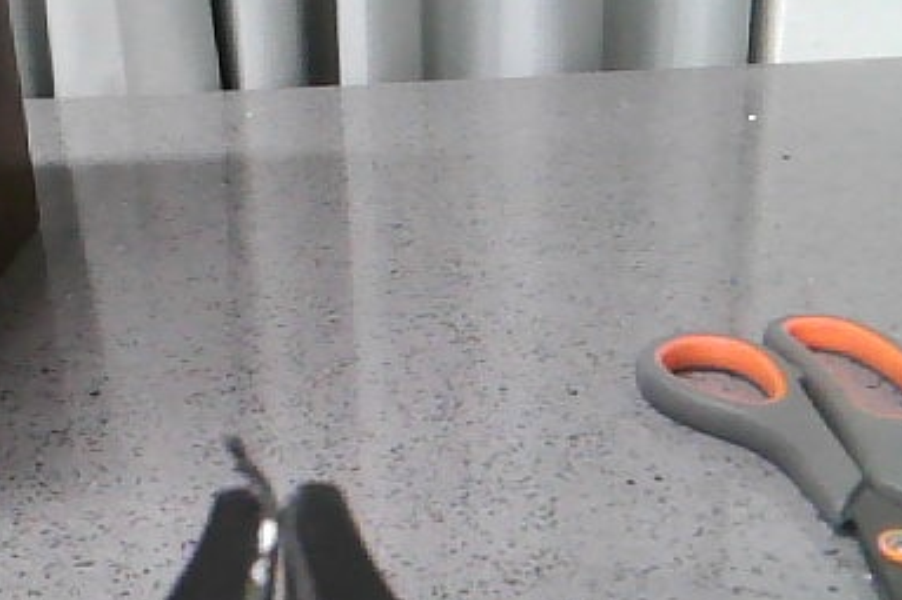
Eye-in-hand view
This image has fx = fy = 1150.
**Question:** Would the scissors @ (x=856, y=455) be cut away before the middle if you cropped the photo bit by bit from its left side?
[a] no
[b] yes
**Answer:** a

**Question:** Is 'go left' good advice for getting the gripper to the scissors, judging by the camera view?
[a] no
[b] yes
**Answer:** a

